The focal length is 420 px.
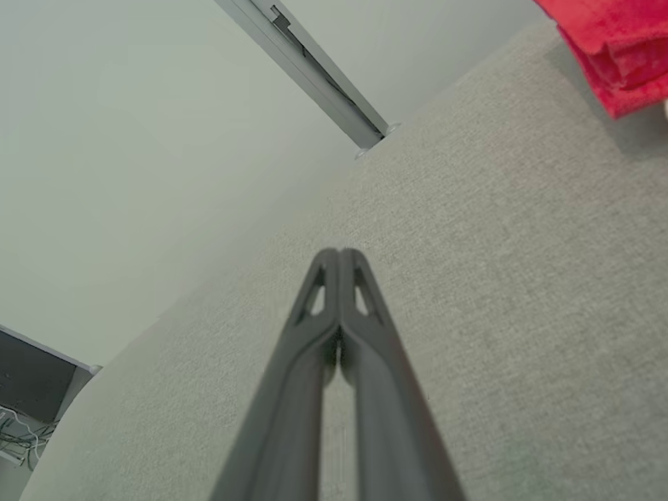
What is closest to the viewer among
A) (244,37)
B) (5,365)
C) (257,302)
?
(257,302)

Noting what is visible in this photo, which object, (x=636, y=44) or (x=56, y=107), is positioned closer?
(x=636, y=44)

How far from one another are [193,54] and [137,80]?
10.3 cm

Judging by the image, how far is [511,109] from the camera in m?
0.275

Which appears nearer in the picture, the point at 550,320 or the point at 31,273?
the point at 550,320

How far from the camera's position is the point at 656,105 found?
0.193 meters

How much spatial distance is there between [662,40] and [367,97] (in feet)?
1.755

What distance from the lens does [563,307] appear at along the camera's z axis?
171 mm

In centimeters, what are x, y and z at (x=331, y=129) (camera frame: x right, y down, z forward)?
(-0.6, -20.4, 69.3)

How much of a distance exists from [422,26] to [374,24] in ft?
0.228

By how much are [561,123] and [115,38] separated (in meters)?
0.633

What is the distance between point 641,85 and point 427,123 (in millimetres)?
204

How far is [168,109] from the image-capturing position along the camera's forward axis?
2.212 ft

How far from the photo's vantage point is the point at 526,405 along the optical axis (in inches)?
6.31

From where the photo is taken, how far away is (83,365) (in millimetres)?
1156

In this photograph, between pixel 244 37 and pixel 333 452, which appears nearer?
pixel 333 452

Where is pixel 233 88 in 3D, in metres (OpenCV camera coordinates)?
(-0.160, -0.256, 0.650)

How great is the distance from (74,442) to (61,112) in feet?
1.671

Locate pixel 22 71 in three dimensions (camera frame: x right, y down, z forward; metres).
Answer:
(-0.486, -0.278, 0.634)

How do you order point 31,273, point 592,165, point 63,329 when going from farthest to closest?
1. point 63,329
2. point 31,273
3. point 592,165

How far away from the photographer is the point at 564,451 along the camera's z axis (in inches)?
5.68

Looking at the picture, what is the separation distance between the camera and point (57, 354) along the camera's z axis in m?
1.115

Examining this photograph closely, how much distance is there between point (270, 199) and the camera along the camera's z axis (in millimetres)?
787
